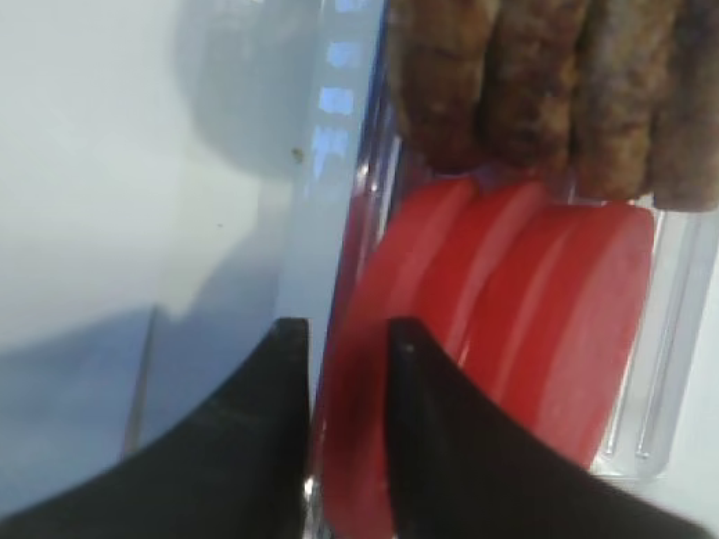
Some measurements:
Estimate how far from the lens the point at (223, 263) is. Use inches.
about 6.7 inches
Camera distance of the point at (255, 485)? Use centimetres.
about 6.7 centimetres
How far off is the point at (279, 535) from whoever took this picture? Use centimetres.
about 8.6 centimetres
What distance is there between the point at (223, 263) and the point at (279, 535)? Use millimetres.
about 93 millimetres
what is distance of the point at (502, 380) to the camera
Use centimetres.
about 13.4 centimetres
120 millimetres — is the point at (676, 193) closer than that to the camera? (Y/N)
N
